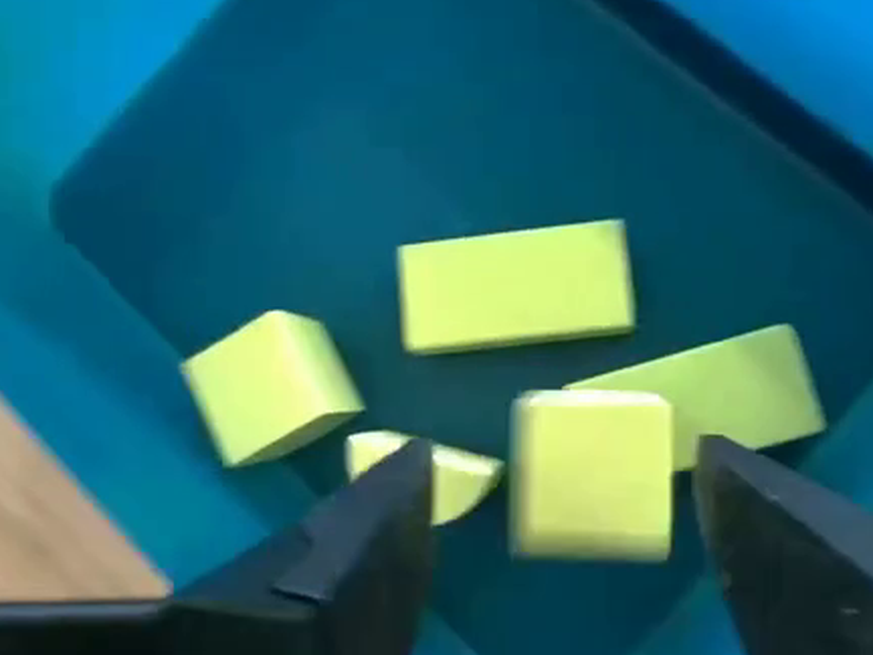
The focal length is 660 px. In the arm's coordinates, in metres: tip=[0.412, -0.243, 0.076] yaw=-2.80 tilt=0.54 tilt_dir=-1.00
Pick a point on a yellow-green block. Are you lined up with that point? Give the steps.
Yellow-green block: pixel (591, 474)
Going straight down, the gripper lands at: (579, 462)
Gap right in the picture ≈ 0.002 m
Gap up in the picture ≈ -0.002 m
Picture right, in the arm's axes = (cos(yaw), sin(yaw)) = (cos(-2.80), sin(-2.80)) = (-0.942, -0.335)
Picture up, in the arm's axes = (-sin(yaw), cos(yaw)) = (0.335, -0.942)
Move = gap right × picture right + gap up × picture up = 0.002 × (-0.942, -0.335) + (-0.002) × (0.335, -0.942) = (-0.003, 0.001) m
New position = tip + move = (0.412, -0.243) + (-0.003, 0.001) = (0.409, -0.242) m
Distance to move = √((-0.003)² + 0.001²) = 0.003 m
Lined up (within 0.02 m)? 0.003 < 0.02, so yes
